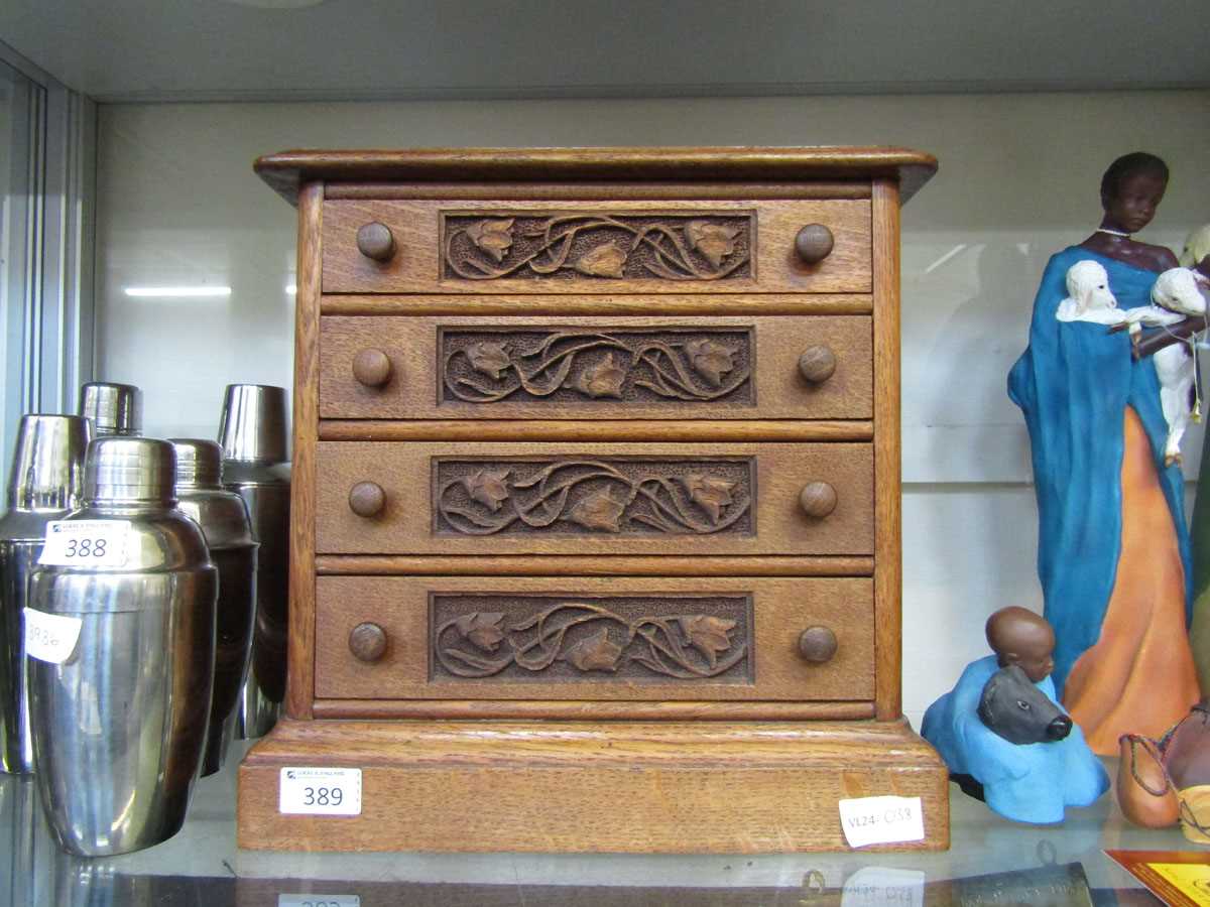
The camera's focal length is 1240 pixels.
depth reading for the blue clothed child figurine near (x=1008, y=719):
59.5 cm
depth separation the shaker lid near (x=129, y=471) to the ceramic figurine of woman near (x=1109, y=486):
10.4 cm
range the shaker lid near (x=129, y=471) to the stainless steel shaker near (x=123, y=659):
8.5 cm
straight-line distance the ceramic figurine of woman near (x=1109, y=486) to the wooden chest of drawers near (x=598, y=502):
28.6 cm
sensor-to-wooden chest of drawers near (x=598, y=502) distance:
59.2 cm
